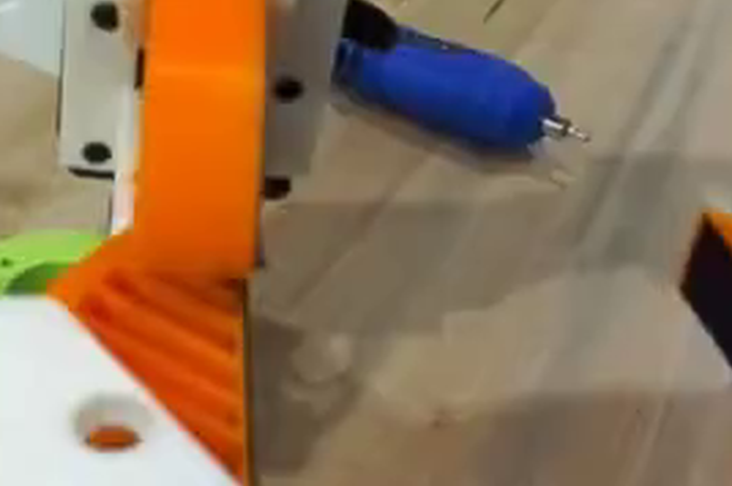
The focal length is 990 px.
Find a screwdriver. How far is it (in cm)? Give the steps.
Pixel: (435, 80)
Opposite edges: (448, 138), (477, 53)
Size in pixels = √((477 - 448)² + (138 - 53)²) = 90 px
Physical size ≈ 4.7 cm
Depth = focal length × physical size / size in pixels = 990 × 4.7 / 90 = 51.7 cm
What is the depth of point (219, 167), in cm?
15.1
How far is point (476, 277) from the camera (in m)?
0.443
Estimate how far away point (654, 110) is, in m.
0.571
